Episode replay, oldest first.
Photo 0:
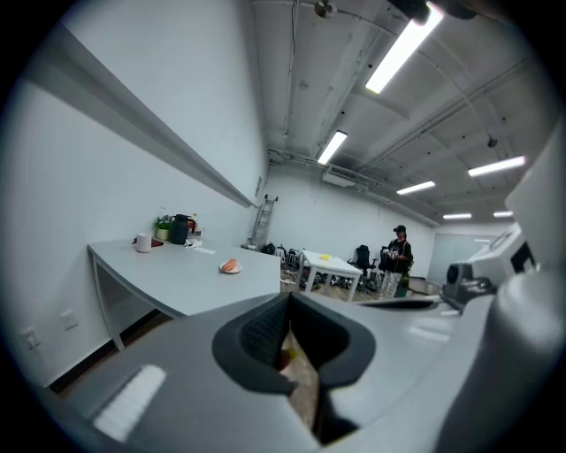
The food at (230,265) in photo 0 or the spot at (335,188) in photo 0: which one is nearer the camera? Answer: The food at (230,265) in photo 0
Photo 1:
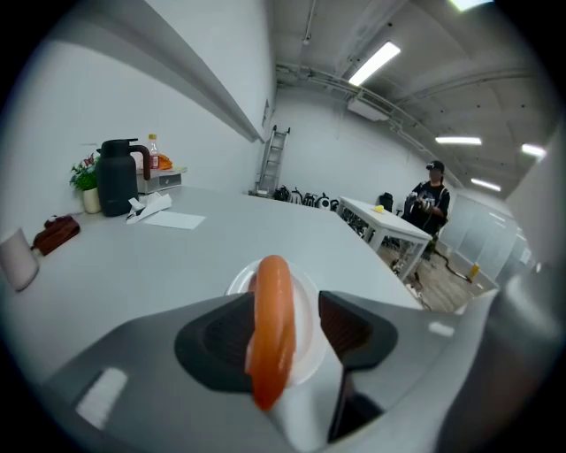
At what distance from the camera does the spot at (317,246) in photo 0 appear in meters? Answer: About 3.92 m
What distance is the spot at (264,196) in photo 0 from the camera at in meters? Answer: About 3.84 m
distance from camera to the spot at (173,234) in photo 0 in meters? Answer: About 0.80 m
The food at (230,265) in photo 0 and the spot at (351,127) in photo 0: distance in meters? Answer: About 3.20 m
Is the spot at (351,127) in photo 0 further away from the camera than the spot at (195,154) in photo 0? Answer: Yep
